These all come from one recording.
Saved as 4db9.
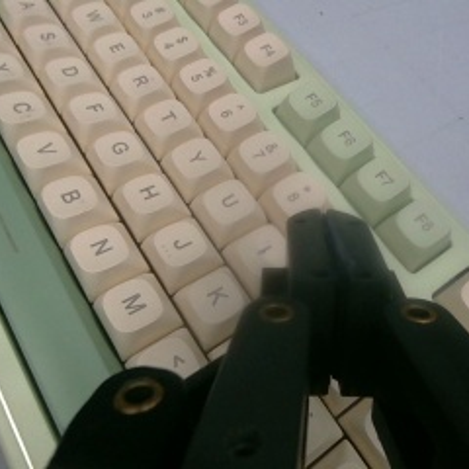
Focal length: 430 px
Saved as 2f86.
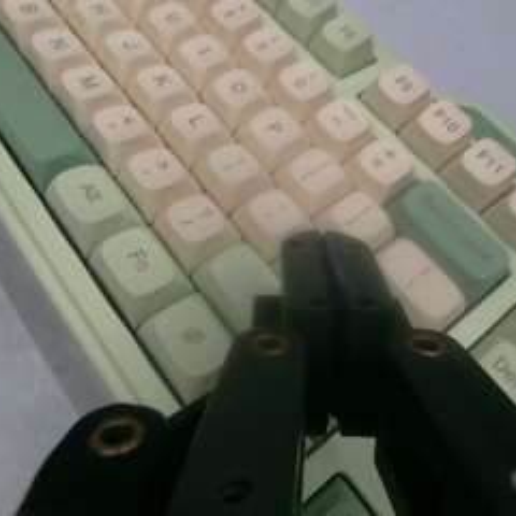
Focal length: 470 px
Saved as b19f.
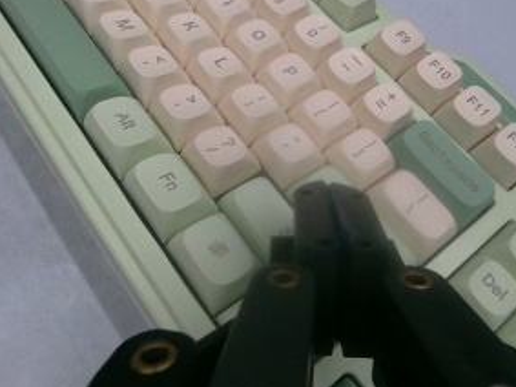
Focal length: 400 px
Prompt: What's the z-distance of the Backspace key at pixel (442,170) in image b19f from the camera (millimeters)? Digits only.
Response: 125

